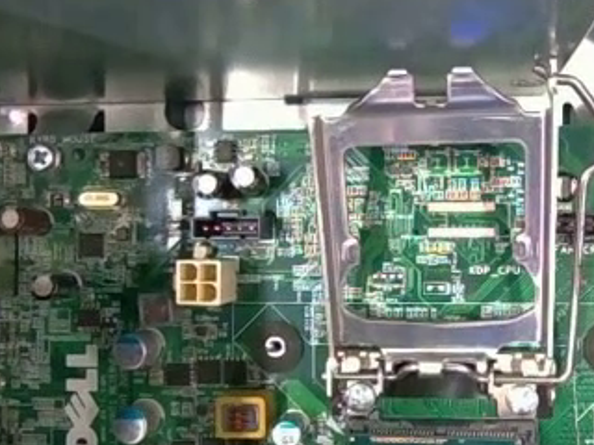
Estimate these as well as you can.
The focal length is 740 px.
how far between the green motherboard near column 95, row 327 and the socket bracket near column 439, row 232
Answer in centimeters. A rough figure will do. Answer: 8 centimeters
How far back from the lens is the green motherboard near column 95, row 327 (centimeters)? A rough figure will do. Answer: 18 centimeters
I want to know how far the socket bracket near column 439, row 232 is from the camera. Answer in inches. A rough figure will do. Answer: 6 inches
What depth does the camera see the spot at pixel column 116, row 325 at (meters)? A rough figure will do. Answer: 0.18 meters
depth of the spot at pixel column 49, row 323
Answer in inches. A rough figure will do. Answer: 7 inches
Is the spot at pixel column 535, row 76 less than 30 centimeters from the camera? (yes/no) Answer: Yes
